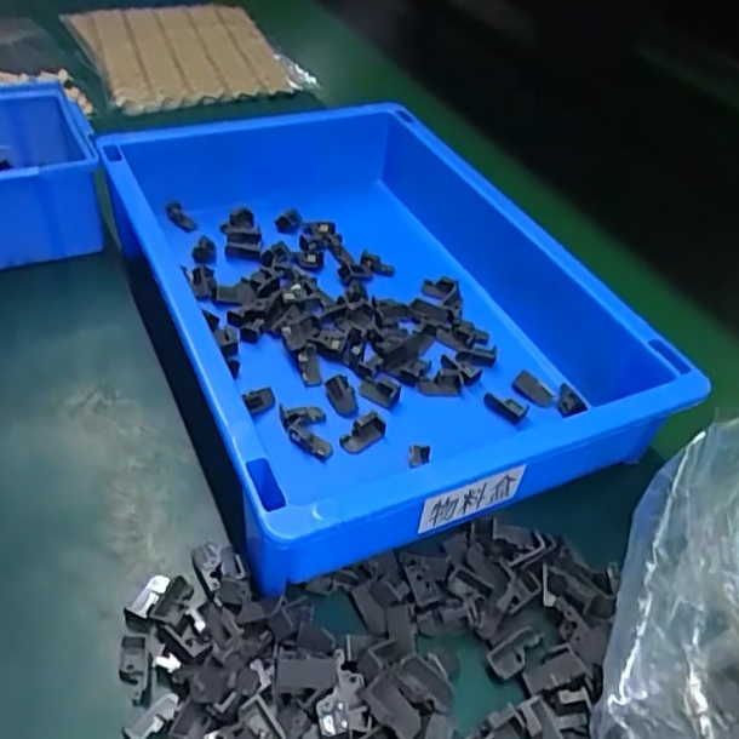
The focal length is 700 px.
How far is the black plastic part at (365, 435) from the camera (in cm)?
33.9
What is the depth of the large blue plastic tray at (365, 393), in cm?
38.7
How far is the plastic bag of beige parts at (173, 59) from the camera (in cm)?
68.1
